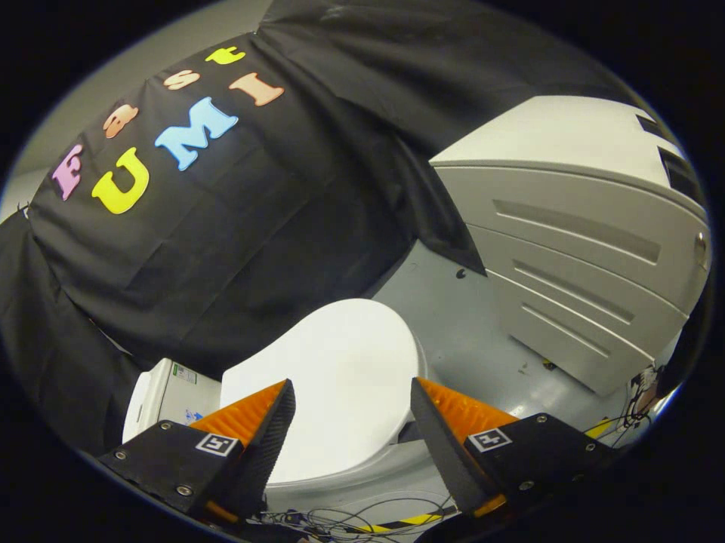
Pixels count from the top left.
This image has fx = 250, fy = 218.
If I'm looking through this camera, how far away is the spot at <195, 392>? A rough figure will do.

Close to 406 millimeters.

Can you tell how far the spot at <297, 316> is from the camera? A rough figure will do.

Looks like 1153 millimeters.

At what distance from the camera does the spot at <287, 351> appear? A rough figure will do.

Somewhere near 430 millimeters.

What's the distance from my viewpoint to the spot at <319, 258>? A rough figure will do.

Close to 1135 millimeters.

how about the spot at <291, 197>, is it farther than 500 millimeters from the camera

yes

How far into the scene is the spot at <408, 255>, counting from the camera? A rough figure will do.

About 1332 millimeters.

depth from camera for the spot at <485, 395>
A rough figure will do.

Approximately 583 millimeters.

